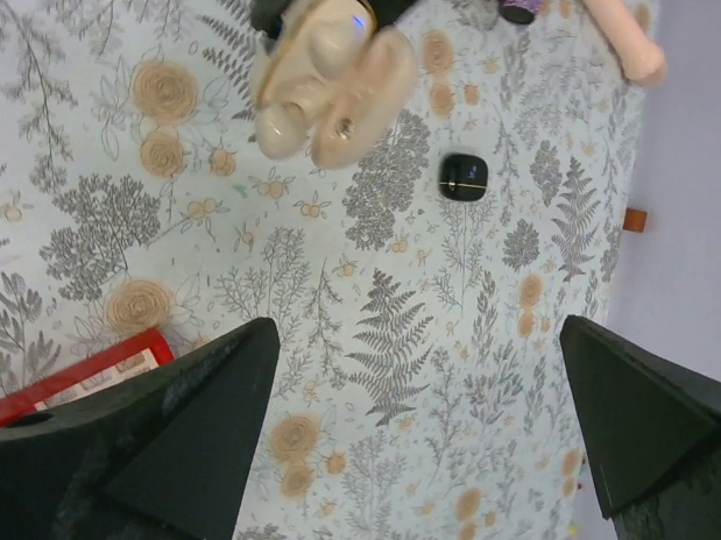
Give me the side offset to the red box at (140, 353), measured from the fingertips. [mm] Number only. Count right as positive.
-193

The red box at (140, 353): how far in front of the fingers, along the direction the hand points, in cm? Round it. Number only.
9

